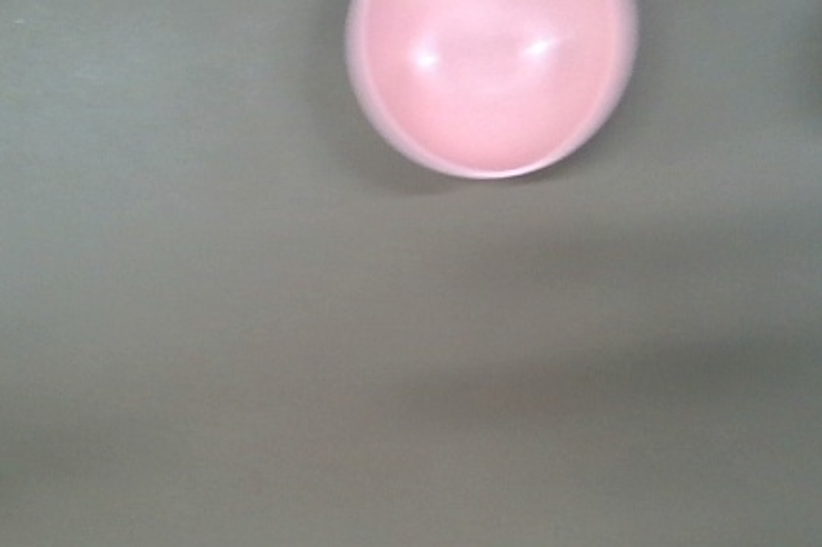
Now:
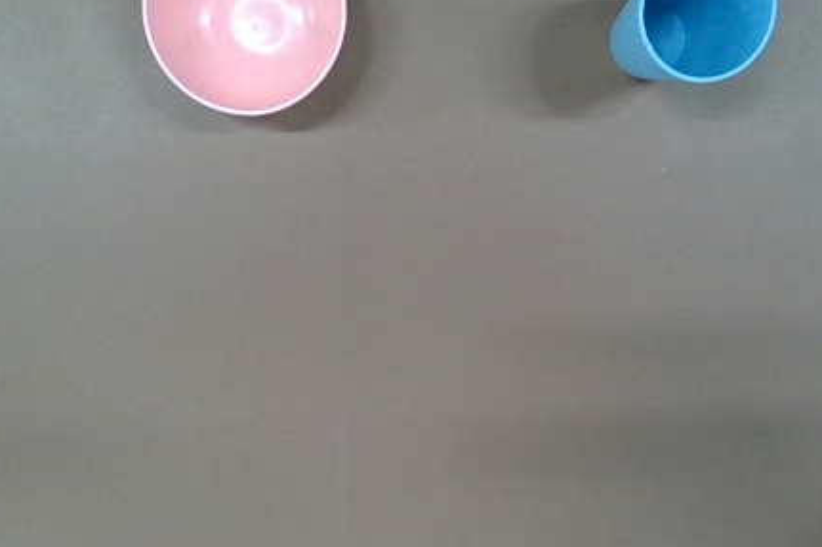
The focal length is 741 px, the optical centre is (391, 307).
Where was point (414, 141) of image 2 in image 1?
[687, 179]
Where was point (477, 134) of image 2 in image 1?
[768, 161]
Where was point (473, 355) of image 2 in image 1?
[769, 435]
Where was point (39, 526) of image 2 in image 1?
out of view
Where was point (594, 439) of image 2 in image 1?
out of view
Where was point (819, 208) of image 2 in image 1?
out of view
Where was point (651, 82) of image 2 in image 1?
out of view
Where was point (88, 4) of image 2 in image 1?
[260, 50]
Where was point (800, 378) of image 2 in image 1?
out of view
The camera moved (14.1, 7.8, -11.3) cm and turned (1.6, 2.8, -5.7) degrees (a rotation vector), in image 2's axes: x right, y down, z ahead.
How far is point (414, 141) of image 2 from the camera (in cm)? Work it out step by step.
Match in image 1: (687, 179)
Lens distortion: small
Without the rotation = (687, 179) rotated by (-1.6, -2.8, 5.7) degrees = (655, 230)
Disparity in x = 655 − 414 = 241 px
Pixels from centre = 655 − 391 = 264 px
Depth = (focal length × move right − pixels from centre × move ahead) ÷ disparity = (741 × 14.1 − 264 × (-11.3)) ÷ 241 = (10448.1 − (-2983.2)) ÷ 241 = 13431.3 ÷ 241 = 55.7 cm
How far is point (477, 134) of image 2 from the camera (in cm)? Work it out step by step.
Match in image 1: (768, 161)
Lens distortion: small
Without the rotation = (768, 161) rotated by (-1.6, -2.8, 5.7) degrees = (733, 221)
Disparity in x = 733 − 477 = 256 px
Pixels from centre = 733 − 391 = 342 px
Depth = (focal length × move right − pixels from centre × move ahead) ÷ disparity = (741 × 14.1 − 342 × (-11.3)) ÷ 256 = (10448.1 − (-3864.6)) ÷ 256 = 14312.7 ÷ 256 = 55.9 cm
